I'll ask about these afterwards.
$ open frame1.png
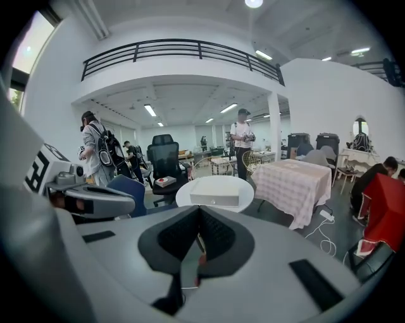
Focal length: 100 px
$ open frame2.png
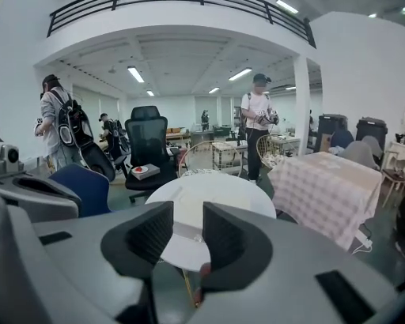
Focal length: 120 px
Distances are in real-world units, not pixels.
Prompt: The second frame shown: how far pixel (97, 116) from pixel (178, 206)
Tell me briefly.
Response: About 5.01 m.

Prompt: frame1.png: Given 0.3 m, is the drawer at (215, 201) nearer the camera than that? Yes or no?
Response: no

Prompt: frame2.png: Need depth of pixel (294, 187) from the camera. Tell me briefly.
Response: About 0.73 m.

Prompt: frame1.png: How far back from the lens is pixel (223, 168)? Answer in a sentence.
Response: The depth is 2.15 m.

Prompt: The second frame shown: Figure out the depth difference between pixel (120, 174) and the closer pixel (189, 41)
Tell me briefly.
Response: Looks like 0.87 m.

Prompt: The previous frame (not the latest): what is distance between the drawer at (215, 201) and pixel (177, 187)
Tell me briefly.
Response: roughly 0.85 m

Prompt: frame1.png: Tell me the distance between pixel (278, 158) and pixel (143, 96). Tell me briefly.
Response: ~4.64 m

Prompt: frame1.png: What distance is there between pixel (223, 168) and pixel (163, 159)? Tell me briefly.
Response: Approximately 1.32 m.

